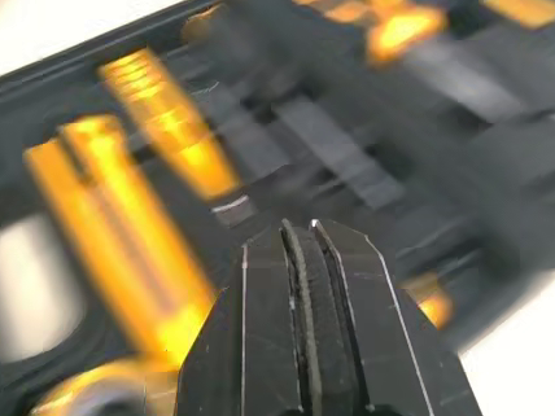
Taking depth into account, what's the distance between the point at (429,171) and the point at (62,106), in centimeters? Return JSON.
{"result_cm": 18.3}

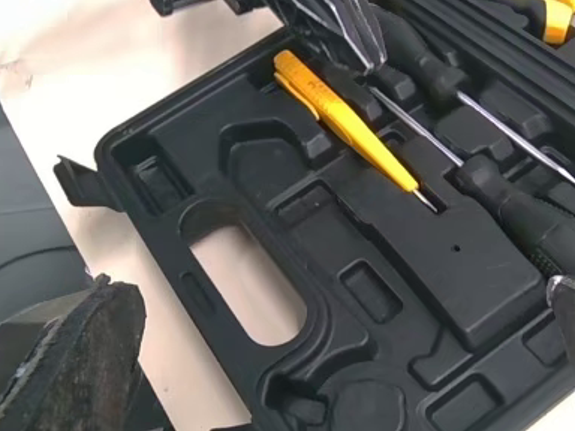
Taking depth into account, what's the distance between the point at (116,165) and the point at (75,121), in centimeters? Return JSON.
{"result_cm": 8.2}

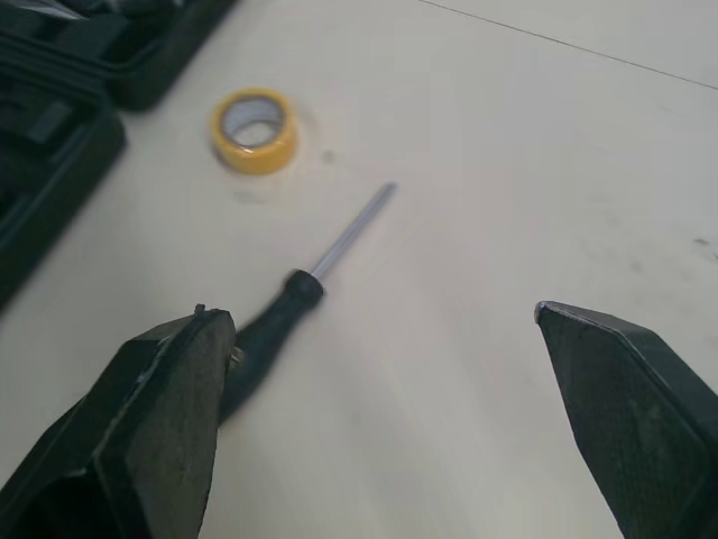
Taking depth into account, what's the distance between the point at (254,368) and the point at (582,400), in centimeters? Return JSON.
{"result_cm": 14.4}

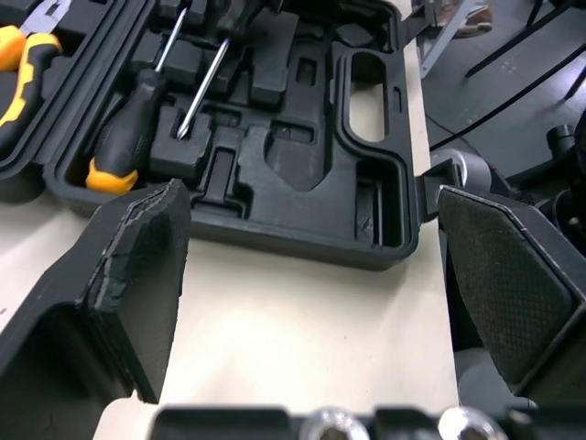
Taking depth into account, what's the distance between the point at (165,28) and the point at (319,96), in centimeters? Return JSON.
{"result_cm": 11.5}

